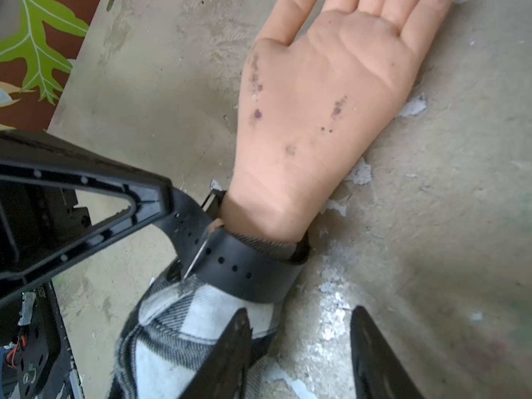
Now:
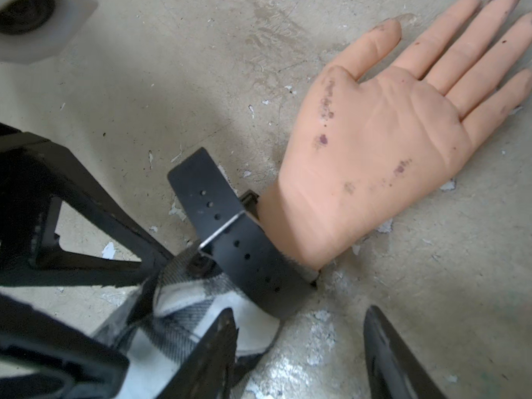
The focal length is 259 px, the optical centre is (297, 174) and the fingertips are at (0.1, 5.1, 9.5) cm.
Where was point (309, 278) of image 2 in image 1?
[283, 253]
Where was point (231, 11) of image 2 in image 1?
[193, 42]
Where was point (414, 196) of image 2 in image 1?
[367, 133]
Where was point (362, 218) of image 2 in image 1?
[311, 175]
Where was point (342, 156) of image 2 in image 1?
[278, 122]
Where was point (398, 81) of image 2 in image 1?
[325, 25]
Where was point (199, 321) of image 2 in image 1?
[184, 319]
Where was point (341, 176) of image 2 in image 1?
[280, 141]
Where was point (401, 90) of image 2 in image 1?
[329, 31]
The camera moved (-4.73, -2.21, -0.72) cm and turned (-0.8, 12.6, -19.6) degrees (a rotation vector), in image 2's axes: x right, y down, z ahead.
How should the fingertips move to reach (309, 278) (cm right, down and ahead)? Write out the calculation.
In image 1: (283, 253)
Lens distortion: small
With the camera's turn undone = (283, 253) rotated by (0.8, -12.6, 19.6) degrees = (199, 233)
Shift in x = 199 − 309 = -110 px
Pixels from centre = 199 − 297 = -98 px
Depth = (focal length × move right − pixels from centre × move ahead) ÷ shift = (259 × (-4.73) − (-98) × (-0.72)) ÷ (-110) = (-1225.07 − 70.56) ÷ (-110) = -1295.63 ÷ (-110) = 11.8 cm
Right of the camera ≈ 0.6 cm
Down from the camera ≈ 4.4 cm
Offset = (right, down, depth) − fingertips = (0.6, 4.4, 11.8) − (0.1, 5.1, 9.5) = (0.5, -0.7, 2.3) cm
Between the fingers? no
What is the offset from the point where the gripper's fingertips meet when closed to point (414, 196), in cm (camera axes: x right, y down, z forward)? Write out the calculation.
In image 1: (367, 133)
Lens distortion: small
With the camera's turn undone = (367, 133) rotated by (0.8, -12.6, 19.6) degrees = (319, 146)
Shift in x = 319 − 414 = -95 px
Pixels from centre = 319 − 297 = 22 px
Depth = (focal length × move right − pixels from centre × move ahead) ÷ shift = (259 × (-4.73) − 22 × (-0.72)) ÷ (-95) = (-1225.07 − (-15.84)) ÷ (-95) = -1209.23 ÷ (-95) = 12.7 cm
Right of the camera = (x − centre x) × depth ÷ focal length = (414 − 297) × 12.7 ÷ 259 = 5.7 cm
Down from the camera = (y − centre y) × depth ÷ focal length = (196 − 174) × 12.7 ÷ 259 = 1.1 cm
Offset = (right, down, depth) − fingertips = (5.7, 1.1, 12.7) − (0.1, 5.1, 9.5) = (5.6, -4.0, 3.2) cm
Between the fingers? no
